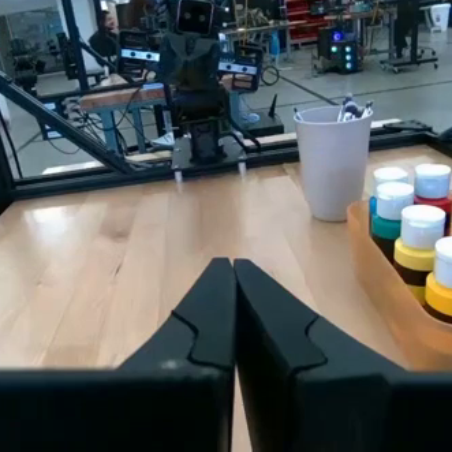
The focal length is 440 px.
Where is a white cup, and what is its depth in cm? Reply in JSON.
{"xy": [329, 161], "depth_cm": 49.5}
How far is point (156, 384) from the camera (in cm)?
3.5
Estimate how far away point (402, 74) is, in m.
5.37
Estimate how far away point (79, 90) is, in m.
2.13
